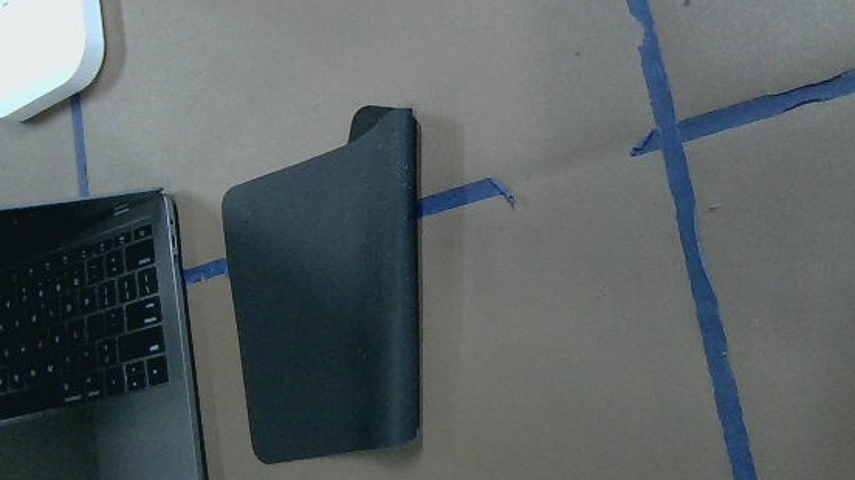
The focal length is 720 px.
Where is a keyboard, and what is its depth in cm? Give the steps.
Location: (81, 307)
Edge pixels: (61, 250), (91, 400)
Span in the image = sqrt((91 - 61)^2 + (400 - 250)^2) = 153 px
Physical span ≈ 10.5 cm
Depth = focal length * physical span / span in the image = 720 * 10.5 / 153 = 49.4 cm
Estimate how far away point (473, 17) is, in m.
0.375
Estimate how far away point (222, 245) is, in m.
0.439
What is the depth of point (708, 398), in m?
0.311
